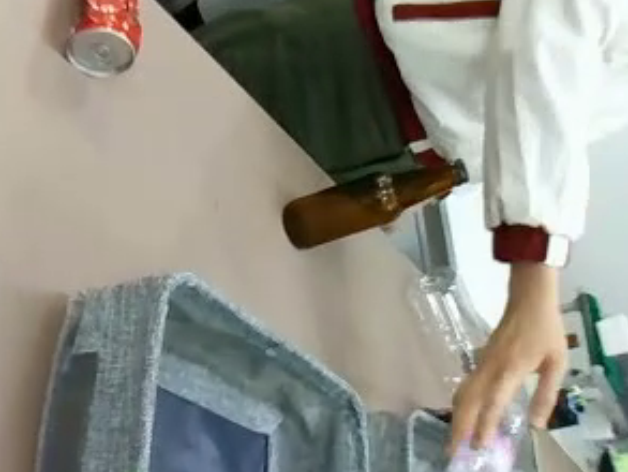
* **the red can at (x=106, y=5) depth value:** 21.9 in
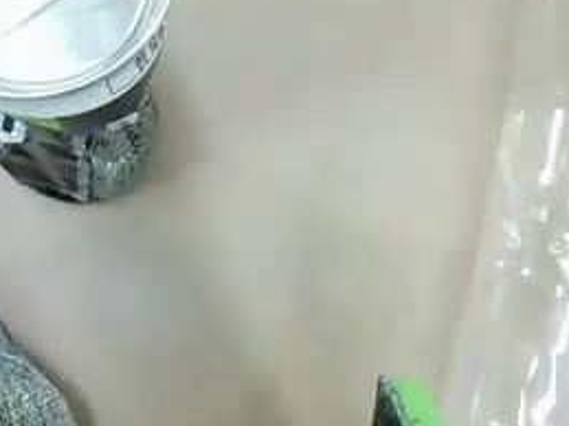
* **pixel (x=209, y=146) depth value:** 10.7 in
